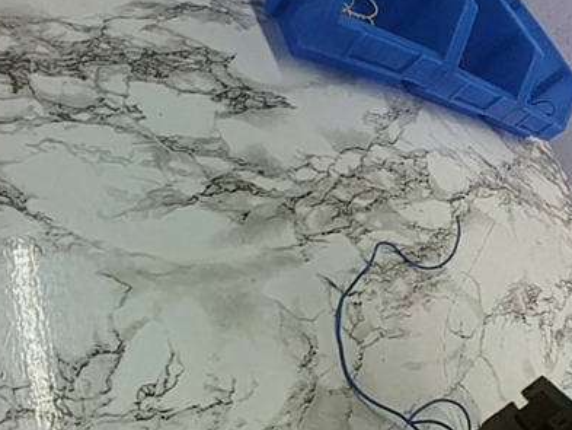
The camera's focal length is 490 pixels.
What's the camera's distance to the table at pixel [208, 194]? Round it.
26 cm
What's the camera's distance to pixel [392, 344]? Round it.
29 cm
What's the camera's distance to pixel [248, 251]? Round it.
26 cm
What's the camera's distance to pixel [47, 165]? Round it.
22 cm
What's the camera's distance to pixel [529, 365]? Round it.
37 cm
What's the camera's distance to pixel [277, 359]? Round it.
24 cm
